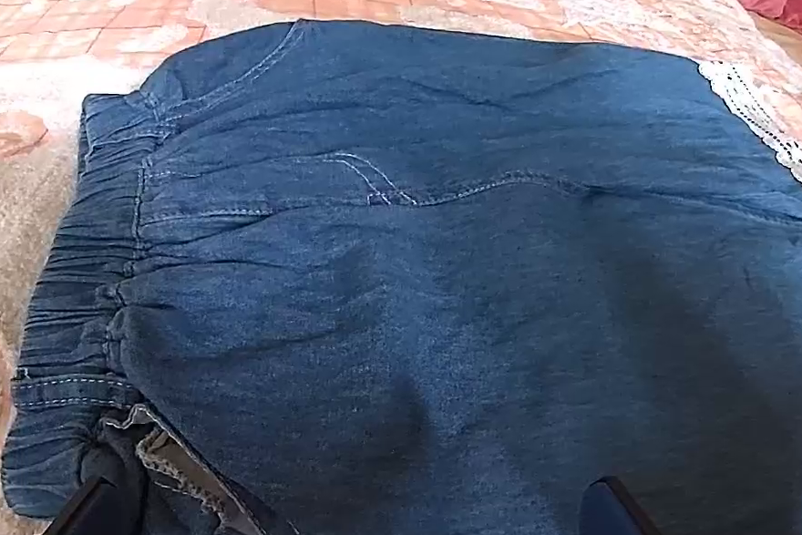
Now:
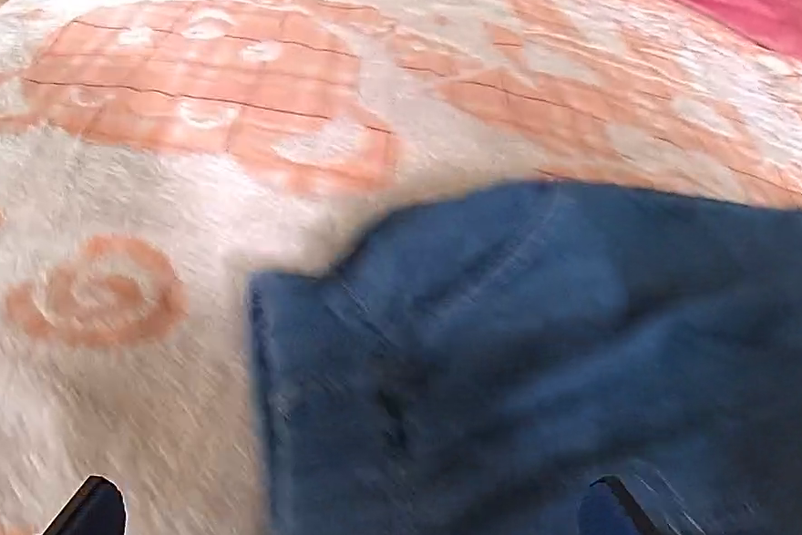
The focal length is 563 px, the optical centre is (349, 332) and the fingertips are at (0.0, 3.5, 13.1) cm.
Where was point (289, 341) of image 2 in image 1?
[99, 124]
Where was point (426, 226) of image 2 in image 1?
[196, 54]
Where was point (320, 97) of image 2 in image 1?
[158, 17]
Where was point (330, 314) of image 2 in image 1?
[126, 106]
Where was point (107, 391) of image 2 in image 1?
out of view
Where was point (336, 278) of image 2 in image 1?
[135, 92]
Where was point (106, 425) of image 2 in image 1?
out of view
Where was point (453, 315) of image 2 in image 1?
[212, 98]
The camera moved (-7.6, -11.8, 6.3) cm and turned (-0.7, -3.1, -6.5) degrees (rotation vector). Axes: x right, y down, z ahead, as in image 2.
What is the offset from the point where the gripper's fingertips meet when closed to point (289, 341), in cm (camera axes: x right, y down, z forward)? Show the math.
Match in image 1: (99, 124)
Lens distortion: too large to triangulate
Depth by eye ≈ 17.8 cm
Right of the camera = (x - centre x) * depth / focal length = (289 - 349) * 17.8 / 563 = -1.9 cm
Down from the camera = (y - centre y) * depth / focal length = (341 - 332) * 17.8 / 563 = 0.3 cm
From the fingertips = (right, down, depth) - fingertips = (-1.9, 0.3, 17.8) - (0.0, 3.5, 13.1) = (-1.9, -3.2, 4.7) cm
Between the fingers? no
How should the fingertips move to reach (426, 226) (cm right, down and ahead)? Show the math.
Match in image 1: (196, 54)
Lens distortion: too large to triangulate
Depth by eye ≈ 19.9 cm
Right of the camera = (x - centre x) * depth / focal length = (426 - 349) * 19.9 / 563 = 2.7 cm
Down from the camera = (y - centre y) * depth / focal length = (226 - 332) * 19.9 / 563 = -3.7 cm
From the fingertips = (right, down, depth) - fingertips = (2.7, -3.7, 19.9) - (0.0, 3.5, 13.1) = (2.7, -7.2, 6.8) cm
Between the fingers? no
